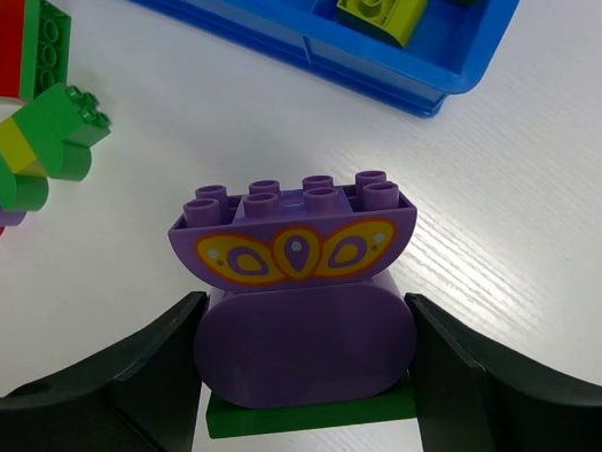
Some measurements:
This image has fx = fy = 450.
viewer distance to the spot at pixel (x=31, y=67): 28.7 cm
camera proximity the spot at pixel (x=456, y=71) vs the spot at pixel (x=547, y=387): The spot at pixel (x=547, y=387)
the spot at pixel (x=520, y=396) → the spot at pixel (x=547, y=387) length: 1.0 cm
the spot at pixel (x=389, y=368) camera distance: 12.4 cm
farther from viewpoint the spot at pixel (x=435, y=213) vs the spot at pixel (x=520, y=396): The spot at pixel (x=435, y=213)
the spot at pixel (x=435, y=213) → the spot at pixel (x=31, y=67) length: 27.1 cm
the spot at pixel (x=552, y=73) range from camera: 28.1 cm
spatial distance the spot at pixel (x=456, y=71) to the spot at pixel (x=389, y=368): 15.3 cm
